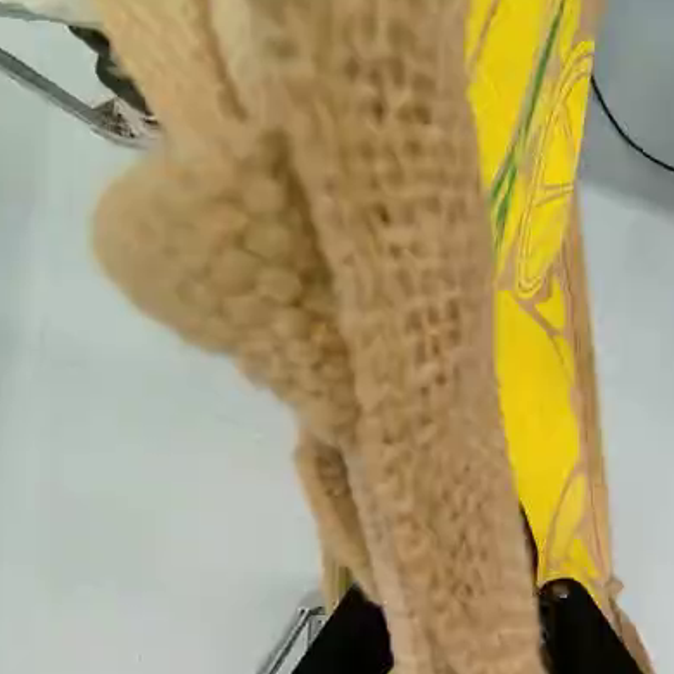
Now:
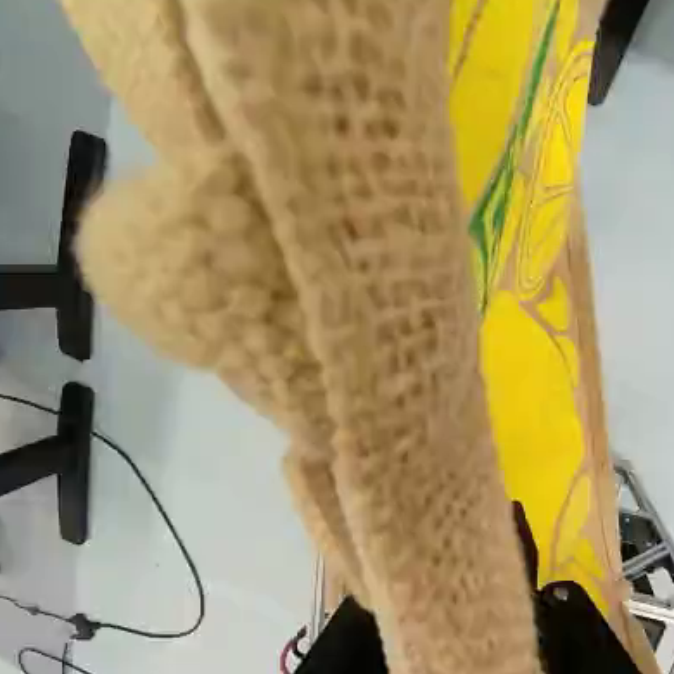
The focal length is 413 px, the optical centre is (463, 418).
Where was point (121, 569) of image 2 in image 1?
out of view
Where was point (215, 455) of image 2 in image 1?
[45, 665]
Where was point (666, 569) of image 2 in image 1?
out of view
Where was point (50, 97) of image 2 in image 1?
out of view
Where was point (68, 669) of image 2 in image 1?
out of view
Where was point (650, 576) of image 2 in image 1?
out of view
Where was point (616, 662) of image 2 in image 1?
on the gripper
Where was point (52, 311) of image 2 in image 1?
out of view
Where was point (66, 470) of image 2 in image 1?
out of view
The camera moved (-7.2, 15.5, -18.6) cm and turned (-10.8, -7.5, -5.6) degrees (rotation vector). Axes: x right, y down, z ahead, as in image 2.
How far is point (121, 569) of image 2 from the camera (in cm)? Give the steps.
Same point in image 1: out of view, so can't triangulate
Depth: about 137.8 cm
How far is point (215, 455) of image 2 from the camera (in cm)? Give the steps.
Same point in image 1: (45, 665)
Lens distortion: too large to triangulate
Depth: about 122.4 cm
